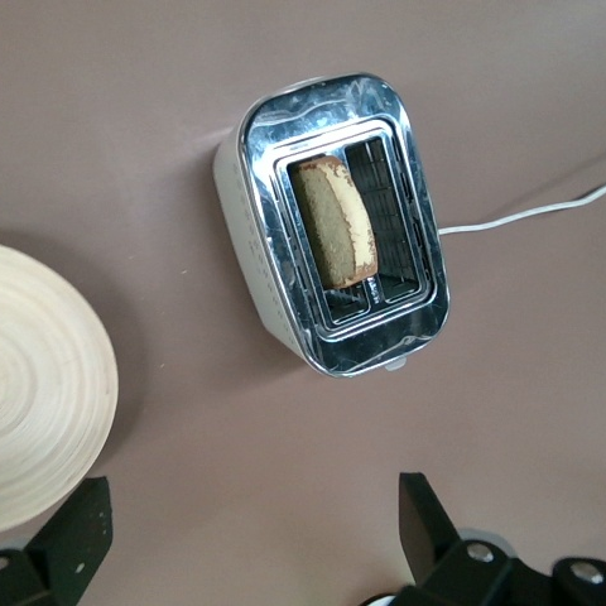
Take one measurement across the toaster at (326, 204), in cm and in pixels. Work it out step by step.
Actual span ~ 24.5 cm
Edges: (294, 84), (370, 369)
Apparent span = sqrt((370 - 294)**2 + (369 - 84)**2) = 295 px
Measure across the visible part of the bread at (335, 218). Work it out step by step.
Actual span ~ 10.1 cm
Edges: (318, 159), (355, 284)
Apparent span = sqrt((355 - 318)**2 + (284 - 159)**2) = 130 px
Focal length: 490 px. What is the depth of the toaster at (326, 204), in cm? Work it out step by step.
Distance from the camera = focal length * actual span / apparent span = 490 * 24.5 / 295 = 40.7 cm
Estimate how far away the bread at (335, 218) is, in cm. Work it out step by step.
Distance from the camera = focal length * actual span / apparent span = 490 * 10.1 / 130 = 38.1 cm
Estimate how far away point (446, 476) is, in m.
0.691
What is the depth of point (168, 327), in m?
0.557
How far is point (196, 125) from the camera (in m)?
0.533
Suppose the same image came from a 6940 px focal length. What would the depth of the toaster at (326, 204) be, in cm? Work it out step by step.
Distance from the camera = focal length * actual span / apparent span = 6940 * 24.5 / 295 = 576.4 cm
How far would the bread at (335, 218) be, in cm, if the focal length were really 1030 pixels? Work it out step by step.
Distance from the camera = focal length * actual span / apparent span = 1030 * 10.1 / 130 = 80.0 cm
